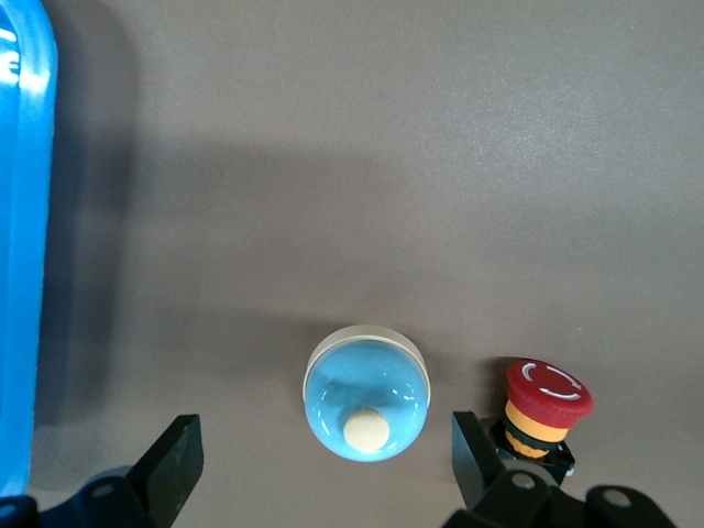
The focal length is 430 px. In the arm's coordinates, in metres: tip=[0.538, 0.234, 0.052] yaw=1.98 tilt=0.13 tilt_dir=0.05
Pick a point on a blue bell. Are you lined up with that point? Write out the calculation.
Blue bell: pixel (367, 405)
Going straight down, the gripper lands at: (332, 385)
Error right in the image ≈ 0.017 m
Error up in the image ≈ -0.007 m
Image right, in the arm's axes = (cos(yaw), sin(yaw)) = (cos(1.98), sin(1.98)) = (-0.398, 0.917)
Image up, in the arm's axes = (-sin(yaw), cos(yaw)) = (-0.917, -0.398)
Move = error right * image right + error up * image up = 0.017 * (-0.398, 0.917) + (-0.007) * (-0.917, -0.398) = (0.000, 0.018) m
Target = tip + move = (0.538, 0.234) + (0.000, 0.018) = (0.538, 0.252) m
Length of the move = sqrt(0.000^2 + 0.018^2) = 0.018 m
Lined up (within 0.02 m)? 0.018 < 0.02, so yes
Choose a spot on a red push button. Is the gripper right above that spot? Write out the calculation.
Red push button: pixel (545, 400)
Going straight down, the gripper lands at: (332, 385)
Error right in the image ≈ 0.093 m
Error up in the image ≈ -0.006 m
Image right, in the arm's axes = (cos(yaw), sin(yaw)) = (cos(1.98), sin(1.98)) = (-0.398, 0.917)
Image up, in the arm's axes = (-sin(yaw), cos(yaw)) = (-0.917, -0.398)
Move = error right * image right + error up * image up = 0.093 * (-0.398, 0.917) + (-0.006) * (-0.917, -0.398) = (-0.032, 0.088) m
Target = tip + move = (0.538, 0.234) + (-0.032, 0.088) = (0.506, 0.322) m
Length of the move = sqrt((-0.032)^2 + 0.088^2) = 0.094 m
Lined up (within 0.02 m)? 0.094 >= 0.02, so no
